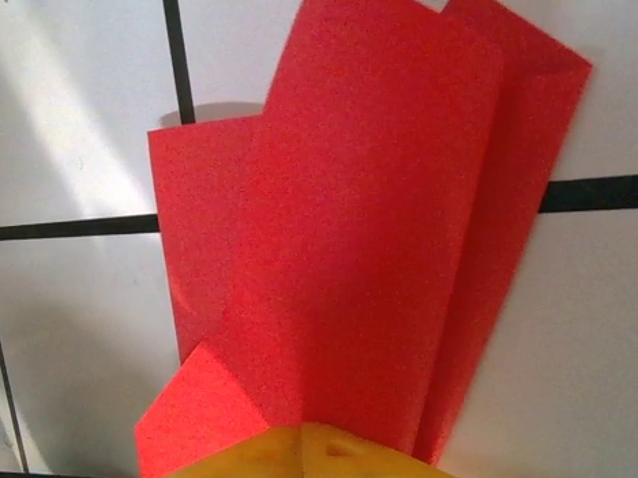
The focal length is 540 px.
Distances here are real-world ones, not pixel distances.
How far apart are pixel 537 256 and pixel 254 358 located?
51 millimetres

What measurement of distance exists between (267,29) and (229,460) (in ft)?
0.22

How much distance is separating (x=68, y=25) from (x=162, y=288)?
6.1cm

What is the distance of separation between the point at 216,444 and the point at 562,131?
8.6cm

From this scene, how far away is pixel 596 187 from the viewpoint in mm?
66

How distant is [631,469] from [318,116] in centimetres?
6.4

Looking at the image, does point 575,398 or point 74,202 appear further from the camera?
point 74,202

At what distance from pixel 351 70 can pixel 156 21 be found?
0.04 metres

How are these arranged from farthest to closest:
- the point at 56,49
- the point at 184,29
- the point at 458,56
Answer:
the point at 56,49, the point at 184,29, the point at 458,56

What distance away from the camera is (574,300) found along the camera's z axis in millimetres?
70

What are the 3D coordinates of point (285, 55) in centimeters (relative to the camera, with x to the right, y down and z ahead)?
(-0.5, -2.8, 8.3)

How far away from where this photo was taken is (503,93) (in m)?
0.07

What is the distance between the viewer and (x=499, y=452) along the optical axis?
79 millimetres

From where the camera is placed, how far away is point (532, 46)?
0.07 meters

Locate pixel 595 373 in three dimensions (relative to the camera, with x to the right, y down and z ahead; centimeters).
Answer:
(3.5, 1.7, 7.0)

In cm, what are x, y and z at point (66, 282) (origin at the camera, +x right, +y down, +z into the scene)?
(-6.5, 1.1, 13.4)

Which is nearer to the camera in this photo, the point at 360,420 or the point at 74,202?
the point at 360,420

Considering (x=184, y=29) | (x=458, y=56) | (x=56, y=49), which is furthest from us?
(x=56, y=49)

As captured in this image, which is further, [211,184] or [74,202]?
[74,202]

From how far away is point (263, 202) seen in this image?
89 millimetres

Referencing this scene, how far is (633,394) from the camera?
0.07m

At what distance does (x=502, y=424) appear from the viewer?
0.255 ft

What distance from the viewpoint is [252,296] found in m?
0.09
